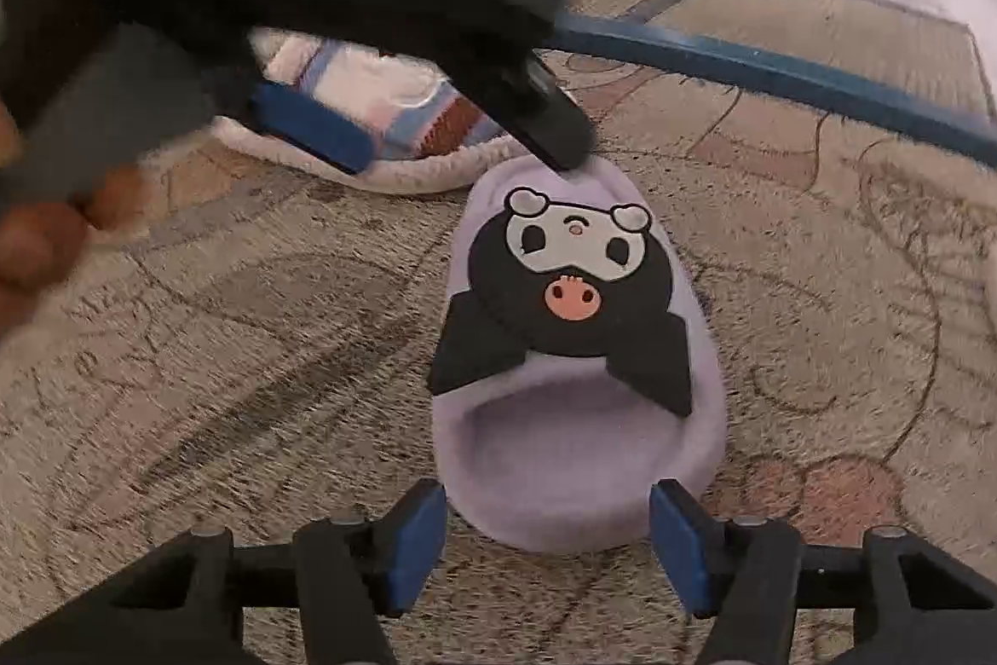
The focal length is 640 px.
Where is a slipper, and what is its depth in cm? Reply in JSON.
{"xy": [573, 378], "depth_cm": 15.8}
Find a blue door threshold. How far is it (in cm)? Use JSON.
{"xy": [705, 58], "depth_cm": 42.9}
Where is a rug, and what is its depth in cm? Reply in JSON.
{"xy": [232, 362], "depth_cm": 26.0}
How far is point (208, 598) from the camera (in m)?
0.066
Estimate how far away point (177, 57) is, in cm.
10.5
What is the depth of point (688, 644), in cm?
17.3
